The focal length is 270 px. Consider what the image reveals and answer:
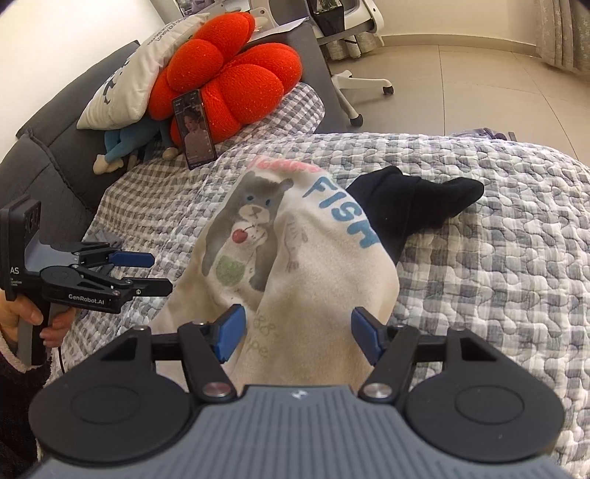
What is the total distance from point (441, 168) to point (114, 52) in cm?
122.0

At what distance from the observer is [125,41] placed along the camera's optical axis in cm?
80.6

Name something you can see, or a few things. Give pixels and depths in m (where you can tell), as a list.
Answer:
- white wheeled office chair (354, 81): 1.157 m
- dark grey padded backrest (55, 140)
- white printed pillow (140, 74): 0.478 m
- big red flower-shaped cushion (229, 74): 0.492 m

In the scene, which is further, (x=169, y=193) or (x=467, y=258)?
(x=169, y=193)

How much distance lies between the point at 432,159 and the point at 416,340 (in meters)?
0.294

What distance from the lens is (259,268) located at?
0.824 feet

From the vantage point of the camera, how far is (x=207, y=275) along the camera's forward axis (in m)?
0.269

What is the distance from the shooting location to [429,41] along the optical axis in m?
1.432

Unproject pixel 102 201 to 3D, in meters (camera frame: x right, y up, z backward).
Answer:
(-0.558, 0.122, -0.635)

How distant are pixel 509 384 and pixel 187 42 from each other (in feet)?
2.273

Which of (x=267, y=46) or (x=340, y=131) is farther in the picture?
(x=340, y=131)

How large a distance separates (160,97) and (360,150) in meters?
0.474

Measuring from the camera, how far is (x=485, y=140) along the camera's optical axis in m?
0.298

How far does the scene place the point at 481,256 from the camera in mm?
217

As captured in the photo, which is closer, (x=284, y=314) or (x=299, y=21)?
(x=284, y=314)

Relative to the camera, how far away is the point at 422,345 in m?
0.081

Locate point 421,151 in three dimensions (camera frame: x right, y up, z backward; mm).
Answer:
(162, 121, -317)

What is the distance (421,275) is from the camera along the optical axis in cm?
23.2
